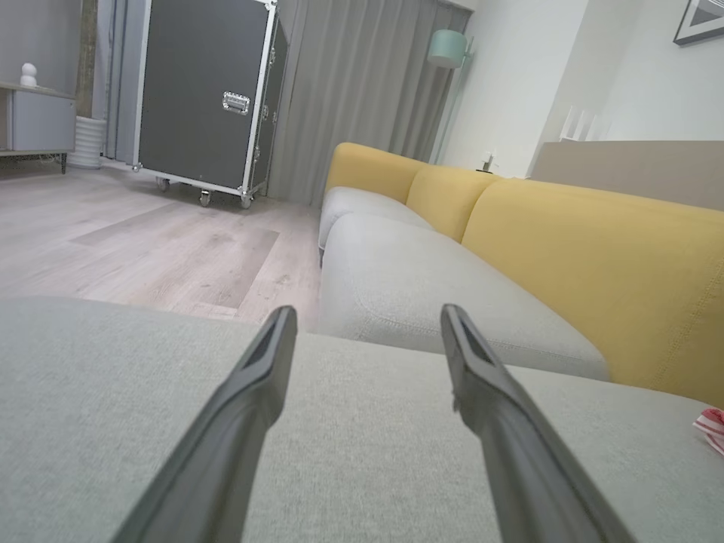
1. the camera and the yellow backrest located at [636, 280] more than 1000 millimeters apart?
No.
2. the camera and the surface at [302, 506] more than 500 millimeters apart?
No.
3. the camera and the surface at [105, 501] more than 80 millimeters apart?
Yes.
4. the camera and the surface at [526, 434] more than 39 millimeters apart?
Yes.
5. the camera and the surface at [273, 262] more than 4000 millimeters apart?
No.
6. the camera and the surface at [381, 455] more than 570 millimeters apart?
No.
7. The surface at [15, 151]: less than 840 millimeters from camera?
No.
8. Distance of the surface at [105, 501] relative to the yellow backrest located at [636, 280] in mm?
The distance is about 937 millimeters.
